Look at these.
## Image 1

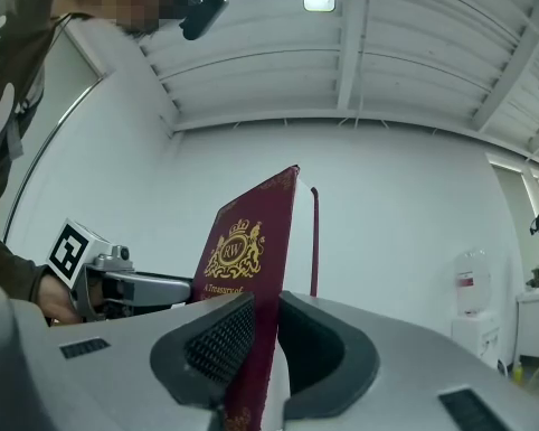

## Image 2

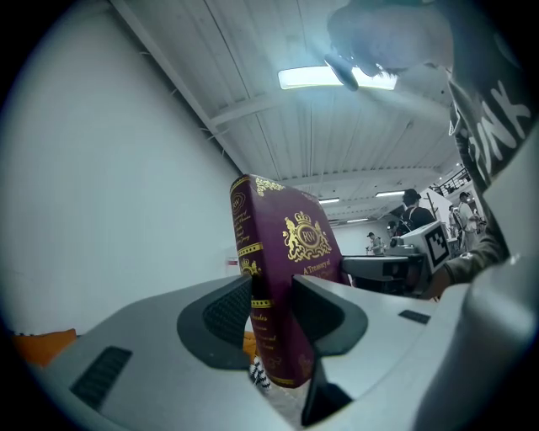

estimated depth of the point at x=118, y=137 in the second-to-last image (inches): 41.5
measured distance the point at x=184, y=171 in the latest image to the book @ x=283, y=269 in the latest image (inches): 54.7
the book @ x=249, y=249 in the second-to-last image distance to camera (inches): 5.4
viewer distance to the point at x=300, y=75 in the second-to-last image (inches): 48.9
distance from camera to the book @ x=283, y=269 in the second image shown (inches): 4.0
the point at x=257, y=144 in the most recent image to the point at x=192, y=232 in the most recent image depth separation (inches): 27.9
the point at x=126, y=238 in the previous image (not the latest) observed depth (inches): 49.8
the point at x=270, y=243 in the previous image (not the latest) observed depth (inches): 5.0
